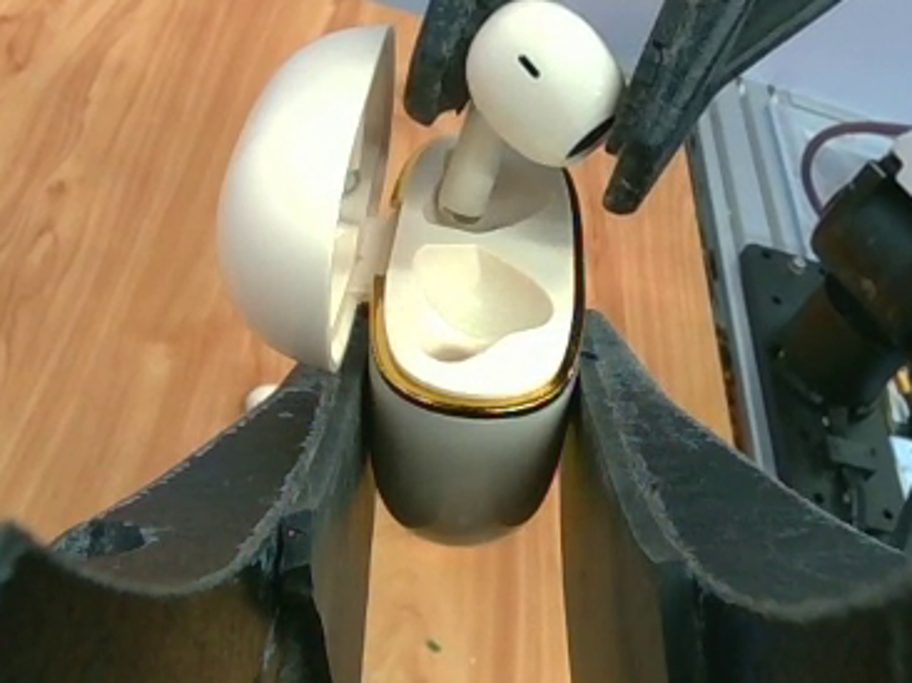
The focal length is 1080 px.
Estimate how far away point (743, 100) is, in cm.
84.2
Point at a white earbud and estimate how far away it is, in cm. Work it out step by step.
Location: (541, 71)
Endpoints: (470, 102), (604, 131)
Apparent size = √((604 - 470)² + (131 - 102)²) = 137 px
Physical size ≈ 1.5 cm
Depth = focal length · physical size / apparent size = 1080 · 1.5 / 137 = 11.8 cm
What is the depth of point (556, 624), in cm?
45.9
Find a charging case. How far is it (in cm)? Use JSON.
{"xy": [330, 245], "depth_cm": 10.2}
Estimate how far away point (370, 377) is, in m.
0.112
